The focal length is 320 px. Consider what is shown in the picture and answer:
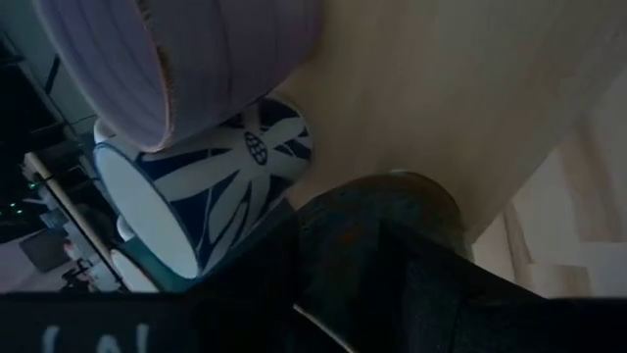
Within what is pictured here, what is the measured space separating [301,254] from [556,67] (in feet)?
0.373

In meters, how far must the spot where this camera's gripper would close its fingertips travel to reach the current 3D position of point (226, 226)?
0.068

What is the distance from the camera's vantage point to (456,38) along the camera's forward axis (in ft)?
0.425

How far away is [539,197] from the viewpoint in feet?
0.925

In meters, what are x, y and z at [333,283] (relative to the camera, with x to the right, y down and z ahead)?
(0.005, 0.030, 0.090)

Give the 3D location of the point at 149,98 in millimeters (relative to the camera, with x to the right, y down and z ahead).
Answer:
(-71, -35, 135)

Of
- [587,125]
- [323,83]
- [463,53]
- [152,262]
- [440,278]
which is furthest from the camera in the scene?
[587,125]

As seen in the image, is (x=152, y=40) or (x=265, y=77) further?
(x=265, y=77)

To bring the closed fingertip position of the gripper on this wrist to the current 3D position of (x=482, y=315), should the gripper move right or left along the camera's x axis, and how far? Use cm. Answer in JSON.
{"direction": "right", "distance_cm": 1.8}

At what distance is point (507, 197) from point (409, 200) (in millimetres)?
59

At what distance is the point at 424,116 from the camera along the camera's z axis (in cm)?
15.3

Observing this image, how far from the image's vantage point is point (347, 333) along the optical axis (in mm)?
85

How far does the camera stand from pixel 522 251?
1.034ft

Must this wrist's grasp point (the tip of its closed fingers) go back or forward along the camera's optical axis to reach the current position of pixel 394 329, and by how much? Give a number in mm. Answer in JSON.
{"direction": "back", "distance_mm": 20}

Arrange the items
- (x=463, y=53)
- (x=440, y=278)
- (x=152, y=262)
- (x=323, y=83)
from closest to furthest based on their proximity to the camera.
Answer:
(x=440, y=278)
(x=463, y=53)
(x=323, y=83)
(x=152, y=262)

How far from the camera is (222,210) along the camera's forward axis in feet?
0.487

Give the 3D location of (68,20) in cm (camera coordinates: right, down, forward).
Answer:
(-10.1, -6.5, 12.8)

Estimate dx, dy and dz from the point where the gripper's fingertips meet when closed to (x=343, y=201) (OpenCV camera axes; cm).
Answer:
(0.0, -1.1, 0.4)

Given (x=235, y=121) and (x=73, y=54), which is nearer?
(x=73, y=54)

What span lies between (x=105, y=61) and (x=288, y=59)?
0.262ft

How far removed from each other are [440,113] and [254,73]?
0.086 m

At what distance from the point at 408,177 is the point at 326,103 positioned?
0.067m

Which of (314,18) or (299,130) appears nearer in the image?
(314,18)

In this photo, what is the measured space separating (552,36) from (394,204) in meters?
0.081

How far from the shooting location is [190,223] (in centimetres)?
13.7

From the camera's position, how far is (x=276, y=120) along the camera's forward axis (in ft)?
0.607

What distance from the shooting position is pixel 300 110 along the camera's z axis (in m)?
0.200
